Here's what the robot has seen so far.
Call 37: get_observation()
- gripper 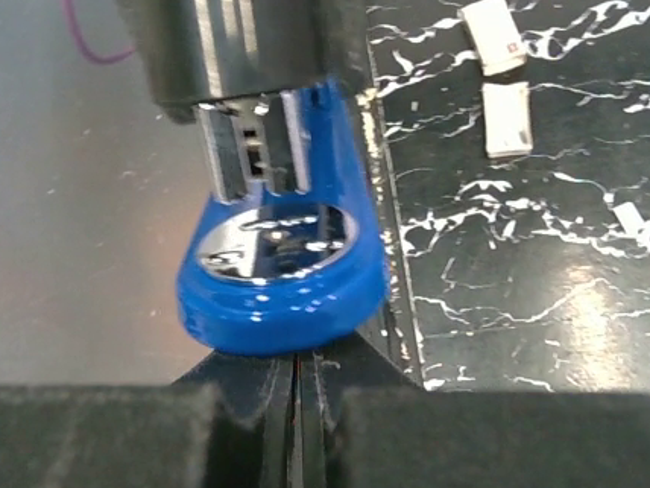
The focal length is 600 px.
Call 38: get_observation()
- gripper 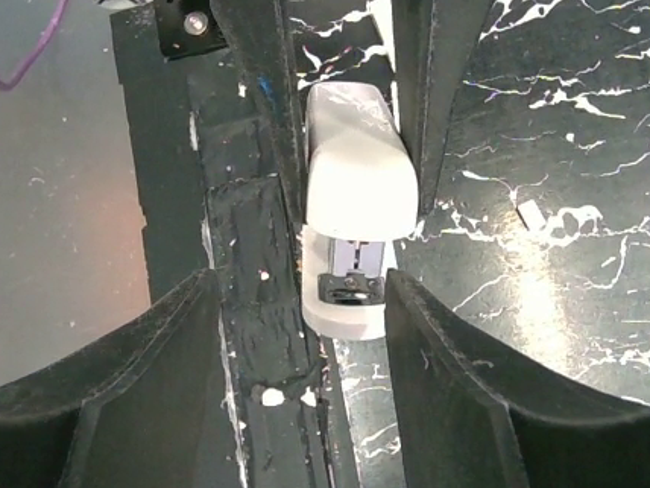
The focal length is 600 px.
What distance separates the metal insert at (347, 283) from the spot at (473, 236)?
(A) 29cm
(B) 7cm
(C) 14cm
(A)

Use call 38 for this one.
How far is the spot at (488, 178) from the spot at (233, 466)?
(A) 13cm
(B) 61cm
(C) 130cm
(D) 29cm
(D)

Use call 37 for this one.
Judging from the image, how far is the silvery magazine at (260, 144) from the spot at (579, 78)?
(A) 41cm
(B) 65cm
(A)

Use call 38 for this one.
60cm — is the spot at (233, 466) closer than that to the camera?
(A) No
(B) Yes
(B)

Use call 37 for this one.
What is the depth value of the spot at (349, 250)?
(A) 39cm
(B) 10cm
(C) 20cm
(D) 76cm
(B)

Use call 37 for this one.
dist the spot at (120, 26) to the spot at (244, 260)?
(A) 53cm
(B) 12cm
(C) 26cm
(A)

